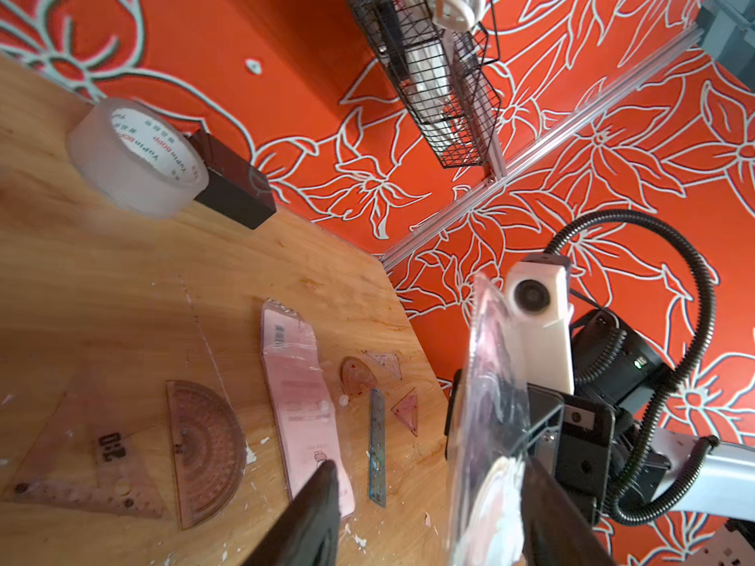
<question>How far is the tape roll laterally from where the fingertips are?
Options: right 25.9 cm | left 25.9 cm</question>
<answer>left 25.9 cm</answer>
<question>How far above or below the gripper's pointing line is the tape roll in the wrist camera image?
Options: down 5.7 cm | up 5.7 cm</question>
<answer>up 5.7 cm</answer>
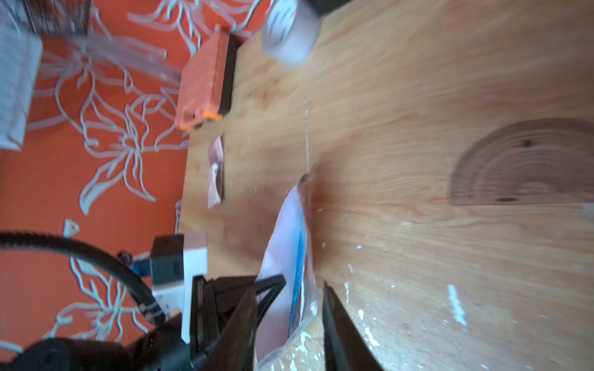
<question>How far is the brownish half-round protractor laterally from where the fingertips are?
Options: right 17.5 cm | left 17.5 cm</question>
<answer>right 17.5 cm</answer>
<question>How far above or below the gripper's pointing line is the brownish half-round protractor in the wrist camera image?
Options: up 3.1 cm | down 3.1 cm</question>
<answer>up 3.1 cm</answer>
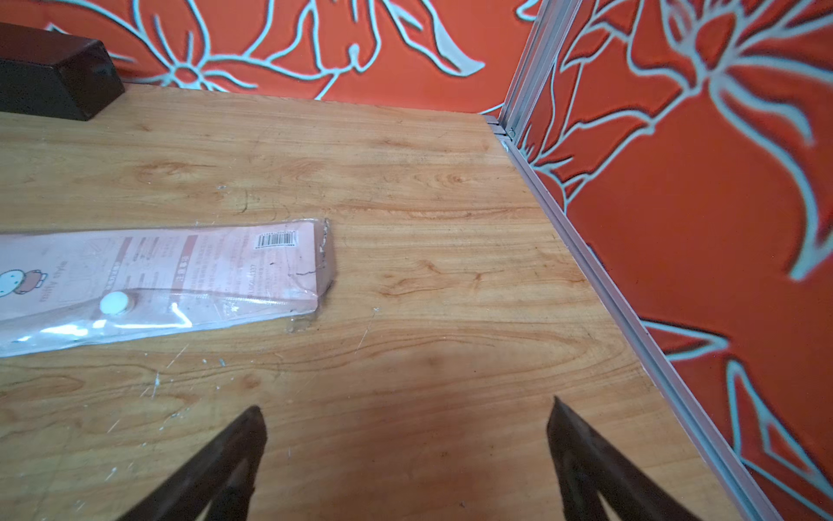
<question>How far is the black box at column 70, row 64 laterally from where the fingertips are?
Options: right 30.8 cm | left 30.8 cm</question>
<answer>left 30.8 cm</answer>
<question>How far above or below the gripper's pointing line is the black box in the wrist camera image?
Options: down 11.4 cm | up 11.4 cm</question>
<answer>up 11.4 cm</answer>
